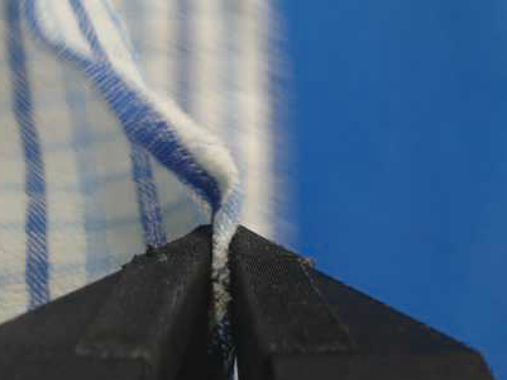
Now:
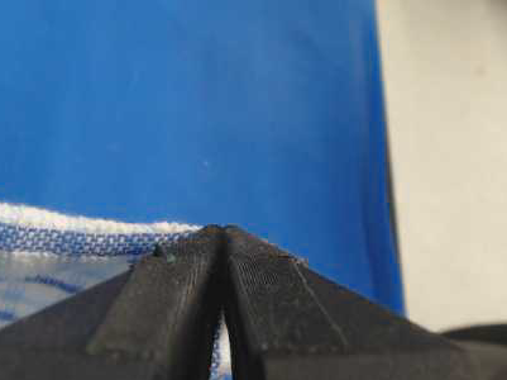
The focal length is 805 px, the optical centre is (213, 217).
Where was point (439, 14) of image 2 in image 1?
out of view
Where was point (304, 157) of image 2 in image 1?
out of view
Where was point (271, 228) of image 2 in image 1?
out of view
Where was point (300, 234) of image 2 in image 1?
out of view
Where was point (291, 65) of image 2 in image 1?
out of view
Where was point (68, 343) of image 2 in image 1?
on the gripper
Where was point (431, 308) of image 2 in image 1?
out of view
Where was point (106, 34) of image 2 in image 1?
out of view
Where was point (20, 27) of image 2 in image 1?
out of view
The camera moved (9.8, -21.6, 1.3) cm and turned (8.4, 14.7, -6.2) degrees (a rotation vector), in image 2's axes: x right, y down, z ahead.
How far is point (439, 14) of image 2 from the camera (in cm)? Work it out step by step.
In image 1: out of view, so can't triangulate
Depth by eye ≈ 161.0 cm
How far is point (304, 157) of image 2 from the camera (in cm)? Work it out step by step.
In image 1: out of view, so can't triangulate
Depth by eye ≈ 41.4 cm
